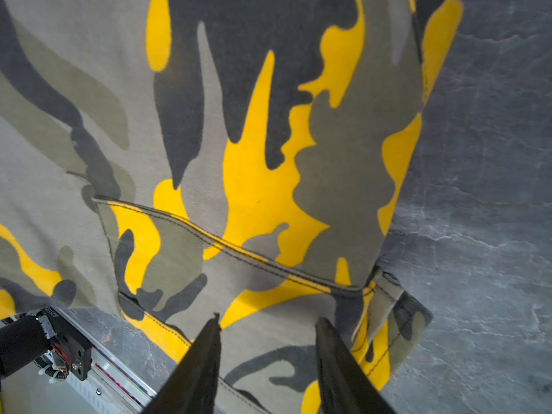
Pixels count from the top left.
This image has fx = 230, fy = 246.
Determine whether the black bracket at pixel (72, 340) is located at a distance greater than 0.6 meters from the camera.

No.

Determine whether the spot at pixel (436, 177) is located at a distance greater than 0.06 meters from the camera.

Yes.

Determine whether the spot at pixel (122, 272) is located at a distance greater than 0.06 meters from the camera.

Yes.

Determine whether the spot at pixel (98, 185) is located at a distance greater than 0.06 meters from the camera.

Yes.

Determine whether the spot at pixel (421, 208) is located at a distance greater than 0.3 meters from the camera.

No.

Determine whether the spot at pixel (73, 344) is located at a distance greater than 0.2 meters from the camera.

Yes.

